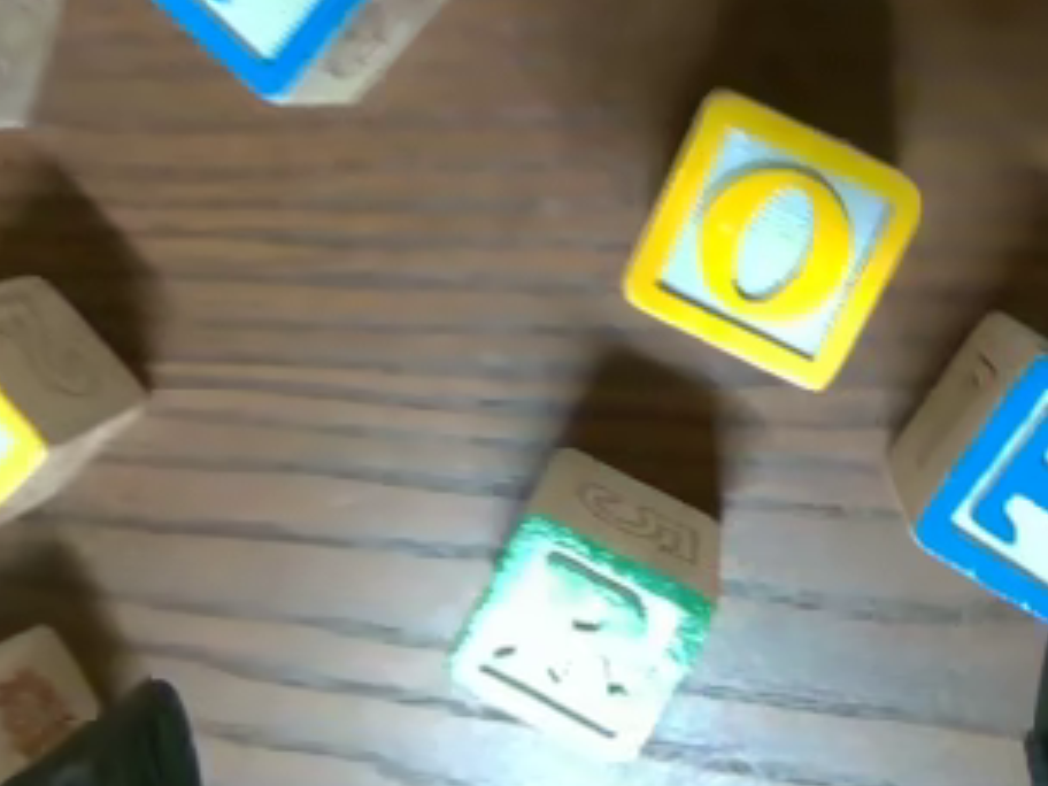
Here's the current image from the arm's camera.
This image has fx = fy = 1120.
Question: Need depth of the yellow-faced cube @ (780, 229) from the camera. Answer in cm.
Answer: 14.1 cm

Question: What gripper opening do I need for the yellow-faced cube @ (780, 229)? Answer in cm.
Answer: 3.0 cm

